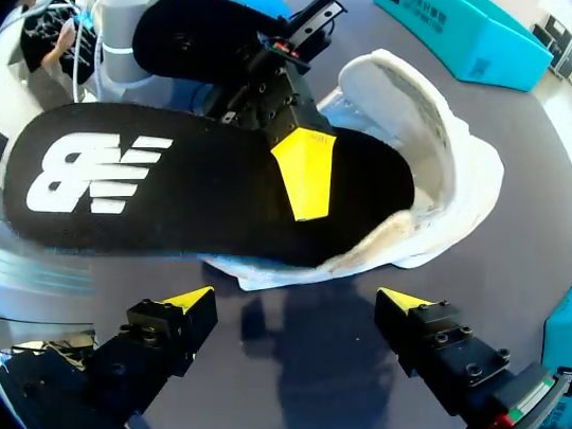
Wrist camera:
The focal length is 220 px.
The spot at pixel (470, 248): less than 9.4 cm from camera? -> No.
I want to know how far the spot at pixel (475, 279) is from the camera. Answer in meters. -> 0.164 m.
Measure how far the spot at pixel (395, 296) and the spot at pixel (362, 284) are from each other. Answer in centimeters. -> 10.1 cm.
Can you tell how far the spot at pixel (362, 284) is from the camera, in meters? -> 0.186 m.
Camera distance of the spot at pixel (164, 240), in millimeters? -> 65 mm.
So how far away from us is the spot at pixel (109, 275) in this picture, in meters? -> 0.228 m.
